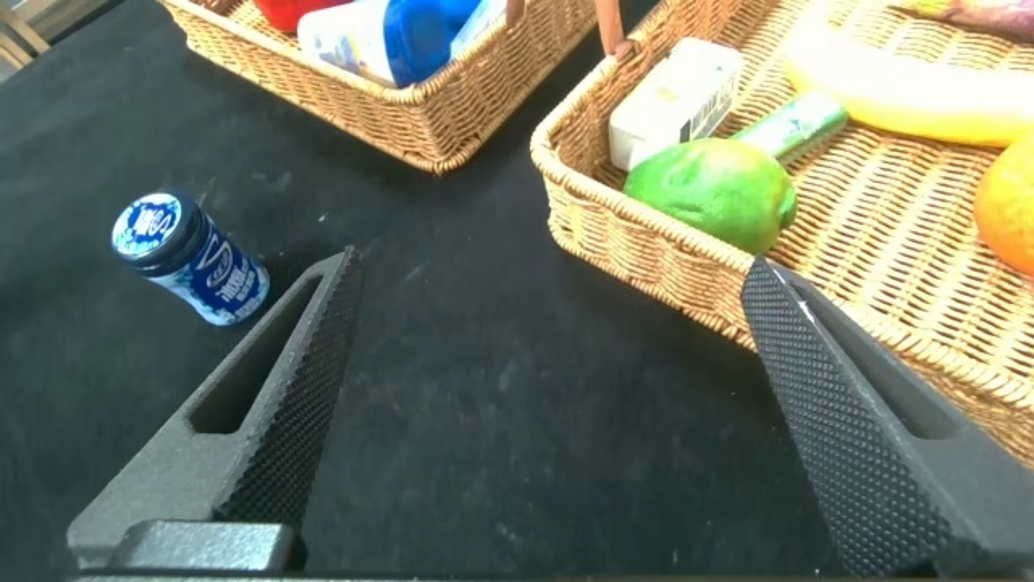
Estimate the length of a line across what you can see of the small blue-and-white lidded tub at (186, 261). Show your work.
Physical size ~ 4.4 cm
Edge pixels: (164, 287), (219, 230)
Size in pixels = sqrt((219 - 164)**2 + (287 - 230)**2) = 79 px
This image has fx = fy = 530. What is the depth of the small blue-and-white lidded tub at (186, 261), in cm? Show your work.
Depth = focal length * physical size / size in pixels = 530 * 4.4 / 79 = 29.5 cm
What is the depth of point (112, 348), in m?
0.351
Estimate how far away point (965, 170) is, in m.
0.280
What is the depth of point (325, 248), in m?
0.356
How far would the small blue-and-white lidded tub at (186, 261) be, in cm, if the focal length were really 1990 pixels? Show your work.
Depth = focal length * physical size / size in pixels = 1990 * 4.4 / 79 = 110.8 cm
